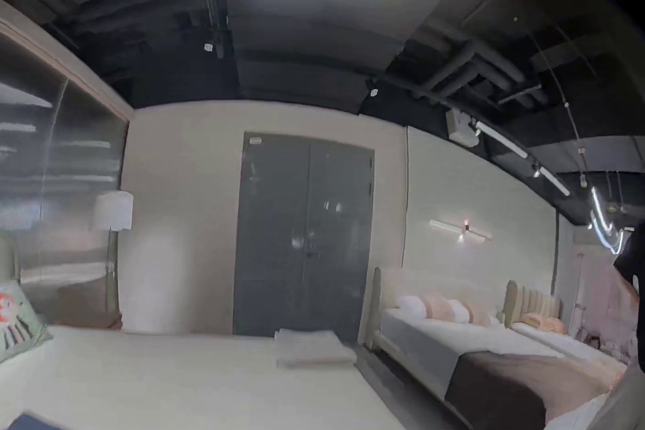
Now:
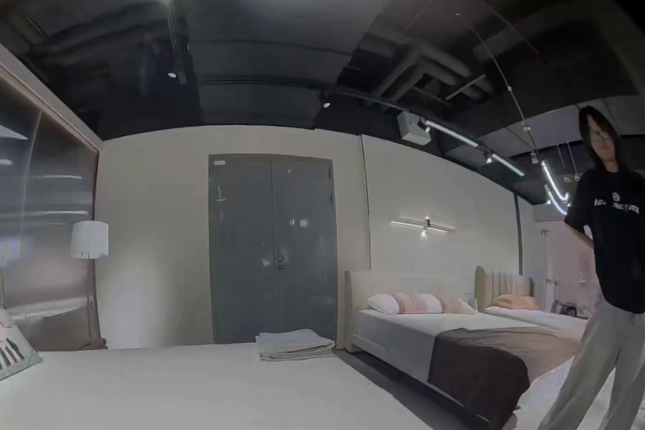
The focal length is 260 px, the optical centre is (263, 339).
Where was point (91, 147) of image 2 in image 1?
[121, 116]
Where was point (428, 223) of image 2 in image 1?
[466, 228]
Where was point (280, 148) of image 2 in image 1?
[320, 130]
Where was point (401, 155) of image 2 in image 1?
[447, 154]
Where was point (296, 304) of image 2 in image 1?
[321, 294]
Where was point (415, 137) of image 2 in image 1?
[463, 137]
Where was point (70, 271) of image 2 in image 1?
[91, 238]
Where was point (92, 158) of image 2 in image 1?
[122, 126]
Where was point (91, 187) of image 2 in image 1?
[119, 155]
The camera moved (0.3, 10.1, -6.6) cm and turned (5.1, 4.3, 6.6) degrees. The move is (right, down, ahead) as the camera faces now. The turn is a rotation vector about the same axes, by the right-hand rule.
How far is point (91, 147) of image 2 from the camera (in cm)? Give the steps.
In image 1: (121, 116)
Lens distortion: too large to triangulate
Depth by eye ≈ 207.0 cm
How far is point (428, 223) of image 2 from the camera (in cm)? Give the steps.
In image 1: (466, 228)
Lens distortion: too large to triangulate
Depth by eye ≈ 286.1 cm
